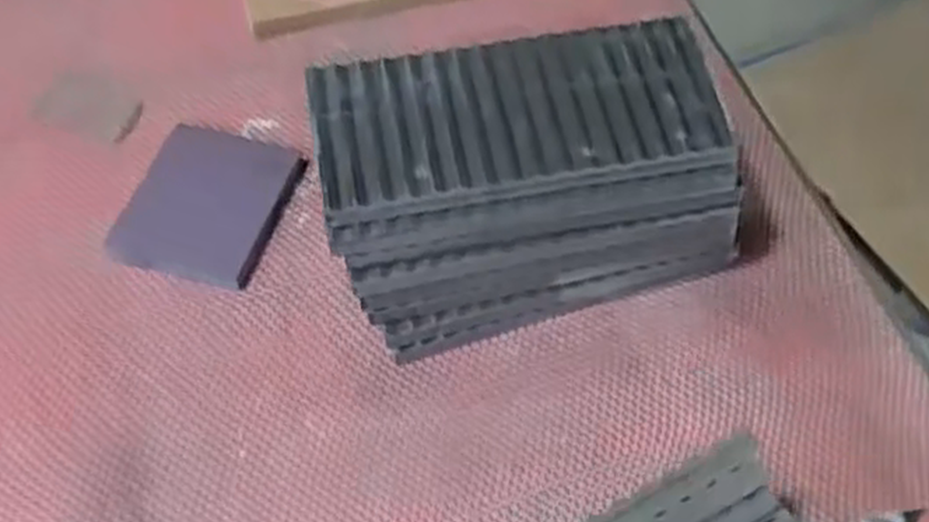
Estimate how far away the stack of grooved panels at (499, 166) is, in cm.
63.6
